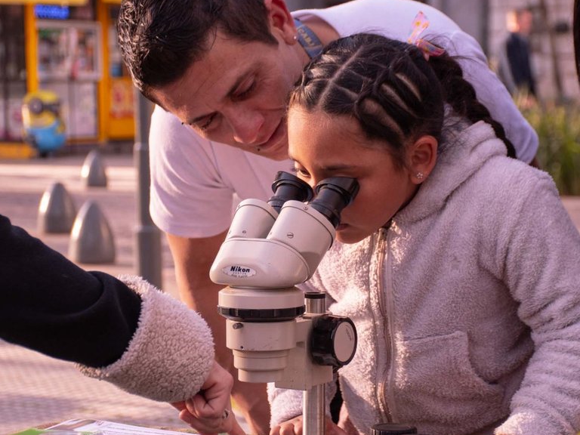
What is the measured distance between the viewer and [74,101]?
22610 mm

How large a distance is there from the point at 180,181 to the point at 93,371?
1.23 meters

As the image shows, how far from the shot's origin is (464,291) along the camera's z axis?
2.46 m

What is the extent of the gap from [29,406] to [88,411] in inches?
13.0

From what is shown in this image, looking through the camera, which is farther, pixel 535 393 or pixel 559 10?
pixel 559 10

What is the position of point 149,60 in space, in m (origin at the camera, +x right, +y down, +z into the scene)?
(-0.32, -0.36, 2.67)

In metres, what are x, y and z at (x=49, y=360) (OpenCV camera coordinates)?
(-1.46, 0.87, 7.04)

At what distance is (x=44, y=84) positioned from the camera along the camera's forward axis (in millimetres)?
22211

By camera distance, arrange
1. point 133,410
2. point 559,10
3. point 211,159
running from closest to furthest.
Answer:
1. point 211,159
2. point 133,410
3. point 559,10

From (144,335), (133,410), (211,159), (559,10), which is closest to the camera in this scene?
(144,335)

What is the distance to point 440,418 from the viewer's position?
2.51 meters

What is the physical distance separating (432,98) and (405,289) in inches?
16.3

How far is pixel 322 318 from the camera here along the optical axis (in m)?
2.11

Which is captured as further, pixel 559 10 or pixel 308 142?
pixel 559 10

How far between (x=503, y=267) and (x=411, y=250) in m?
0.20

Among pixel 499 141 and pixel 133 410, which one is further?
pixel 133 410

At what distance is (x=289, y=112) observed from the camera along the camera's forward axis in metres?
2.48

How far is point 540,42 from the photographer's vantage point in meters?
22.1

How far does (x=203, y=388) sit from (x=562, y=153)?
10.5m

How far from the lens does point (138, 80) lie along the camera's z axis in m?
2.77

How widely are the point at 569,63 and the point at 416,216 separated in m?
20.1

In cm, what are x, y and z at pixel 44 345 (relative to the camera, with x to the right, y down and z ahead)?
(-42, 22, 200)

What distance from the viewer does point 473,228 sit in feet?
7.99
